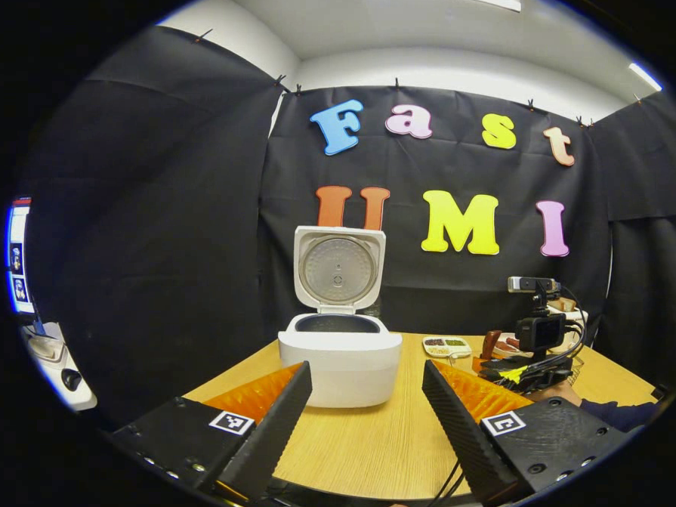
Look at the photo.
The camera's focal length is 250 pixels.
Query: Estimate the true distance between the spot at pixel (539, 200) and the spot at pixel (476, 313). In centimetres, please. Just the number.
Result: 63.4
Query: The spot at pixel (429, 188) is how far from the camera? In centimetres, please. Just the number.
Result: 91.3
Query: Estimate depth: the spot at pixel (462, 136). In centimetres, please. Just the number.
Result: 86.8
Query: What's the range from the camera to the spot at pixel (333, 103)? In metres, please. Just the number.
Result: 0.991
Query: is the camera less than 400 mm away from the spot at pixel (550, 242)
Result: No.
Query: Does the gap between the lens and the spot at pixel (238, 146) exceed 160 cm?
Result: No.
